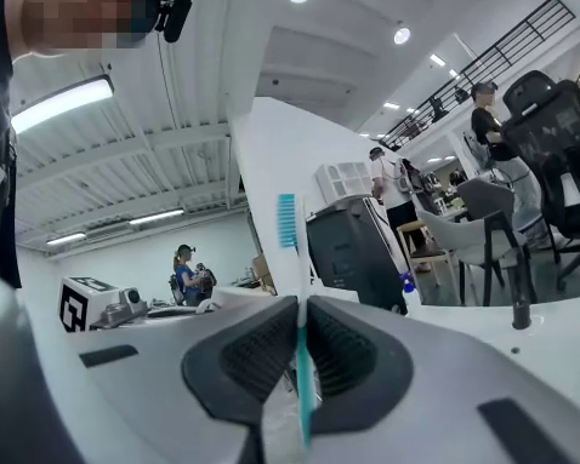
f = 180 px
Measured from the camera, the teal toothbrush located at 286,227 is 0.1 m away.
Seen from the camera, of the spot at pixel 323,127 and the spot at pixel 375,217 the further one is the spot at pixel 323,127.
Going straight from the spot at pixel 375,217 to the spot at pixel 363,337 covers 1.5 m.
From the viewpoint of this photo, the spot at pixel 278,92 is 4.8 m away.
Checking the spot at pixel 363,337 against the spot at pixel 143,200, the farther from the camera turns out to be the spot at pixel 143,200.
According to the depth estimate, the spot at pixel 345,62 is 4.0 m from the camera.
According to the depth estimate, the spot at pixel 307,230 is 1.7 m from the camera.
